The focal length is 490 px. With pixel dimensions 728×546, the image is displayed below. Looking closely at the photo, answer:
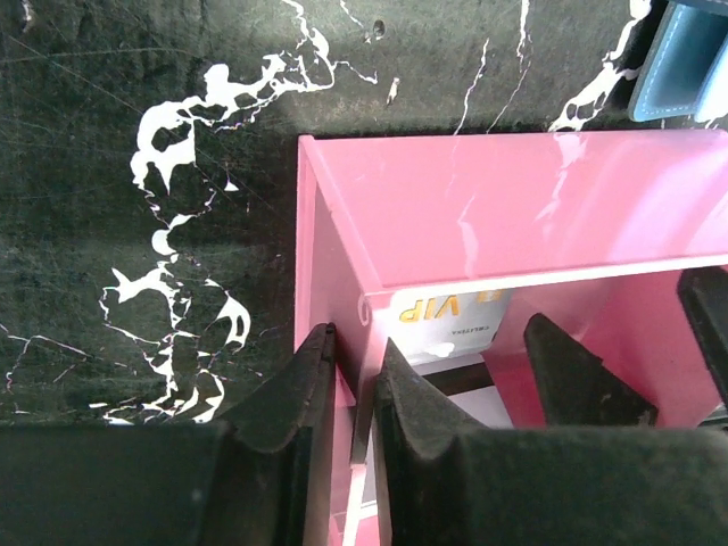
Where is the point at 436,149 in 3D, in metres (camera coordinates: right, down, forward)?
(0.022, -0.038, 0.150)

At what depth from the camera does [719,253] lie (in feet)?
0.420

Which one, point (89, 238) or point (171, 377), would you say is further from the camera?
point (171, 377)

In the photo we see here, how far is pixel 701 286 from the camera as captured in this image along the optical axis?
0.470ft

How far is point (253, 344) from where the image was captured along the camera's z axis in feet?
0.647

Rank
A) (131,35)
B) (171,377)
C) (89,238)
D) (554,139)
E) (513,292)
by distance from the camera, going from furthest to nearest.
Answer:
(513,292) → (171,377) → (554,139) → (89,238) → (131,35)

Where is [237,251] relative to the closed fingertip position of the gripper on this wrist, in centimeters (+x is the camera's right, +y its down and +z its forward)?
(-3.9, -2.6, 1.6)

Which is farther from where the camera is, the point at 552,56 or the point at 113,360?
the point at 113,360

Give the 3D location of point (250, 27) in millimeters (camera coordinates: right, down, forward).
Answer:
(-28, -61, 123)

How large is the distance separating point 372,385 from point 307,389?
0.025 meters

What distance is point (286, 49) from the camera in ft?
0.422

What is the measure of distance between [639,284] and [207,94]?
0.203 m

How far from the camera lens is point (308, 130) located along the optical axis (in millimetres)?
146

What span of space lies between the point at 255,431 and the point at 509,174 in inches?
4.14

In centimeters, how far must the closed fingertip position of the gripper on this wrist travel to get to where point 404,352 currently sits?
7.3

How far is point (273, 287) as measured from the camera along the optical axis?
181 millimetres

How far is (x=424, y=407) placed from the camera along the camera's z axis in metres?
0.084

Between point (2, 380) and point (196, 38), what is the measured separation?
13.5 cm

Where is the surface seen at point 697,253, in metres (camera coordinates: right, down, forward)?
(0.086, -0.005, 0.127)

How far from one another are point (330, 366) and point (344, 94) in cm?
7.9

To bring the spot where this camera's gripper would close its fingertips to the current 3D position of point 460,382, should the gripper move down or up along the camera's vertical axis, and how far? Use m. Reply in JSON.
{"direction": "down", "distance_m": 0.034}

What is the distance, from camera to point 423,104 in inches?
6.03

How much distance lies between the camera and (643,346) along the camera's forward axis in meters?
0.226

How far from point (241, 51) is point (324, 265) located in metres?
0.059

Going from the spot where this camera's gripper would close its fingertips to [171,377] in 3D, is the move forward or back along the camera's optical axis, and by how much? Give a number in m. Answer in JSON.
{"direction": "forward", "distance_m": 0.045}

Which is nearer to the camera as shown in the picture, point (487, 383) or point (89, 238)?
point (89, 238)

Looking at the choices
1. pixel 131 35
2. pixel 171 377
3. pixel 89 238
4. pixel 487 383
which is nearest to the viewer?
pixel 131 35
